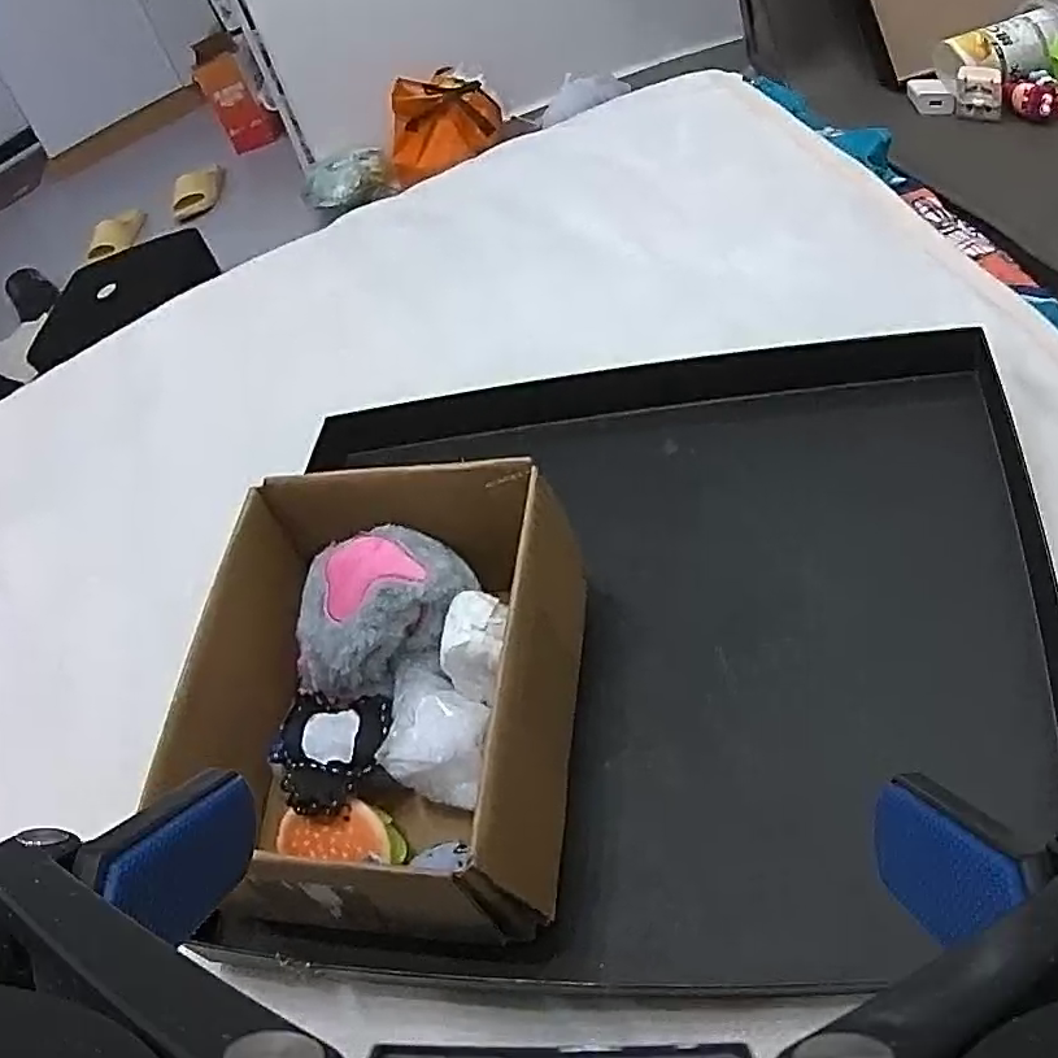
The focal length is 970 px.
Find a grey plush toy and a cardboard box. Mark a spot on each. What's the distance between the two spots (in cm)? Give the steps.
Grey plush toy: at (379, 593), depth: about 40.8 cm
Cardboard box: at (495, 512), depth: about 44.2 cm
Difference across the image: about 5.9 cm
Depth difference = 44.2 - 40.8 = 3.4 cm
Total distance = sqrt(difference across the image^2 + depth difference^2) = sqrt(5.9^2 + 3.4^2) = 6.8 cm
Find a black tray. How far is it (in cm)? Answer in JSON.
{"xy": [848, 488], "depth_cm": 48.0}
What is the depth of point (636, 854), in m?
0.395
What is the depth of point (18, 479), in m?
0.710
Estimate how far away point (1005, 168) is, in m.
0.679
